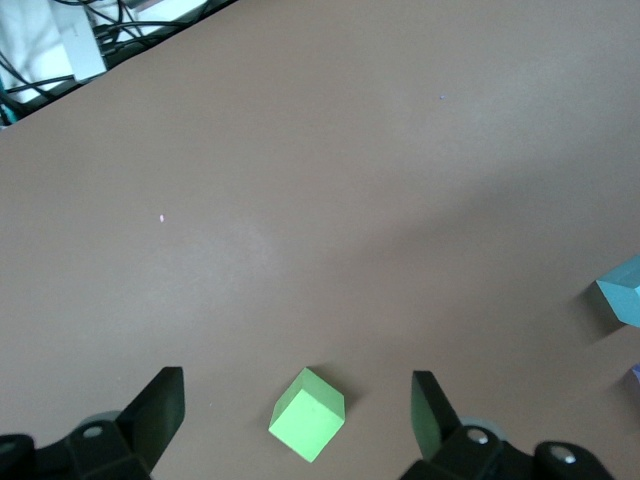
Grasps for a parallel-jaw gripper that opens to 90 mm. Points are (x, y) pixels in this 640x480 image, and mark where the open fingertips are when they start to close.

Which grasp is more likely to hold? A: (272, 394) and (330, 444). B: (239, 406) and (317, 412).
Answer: A

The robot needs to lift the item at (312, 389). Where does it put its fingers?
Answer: [[276, 389], [339, 434]]

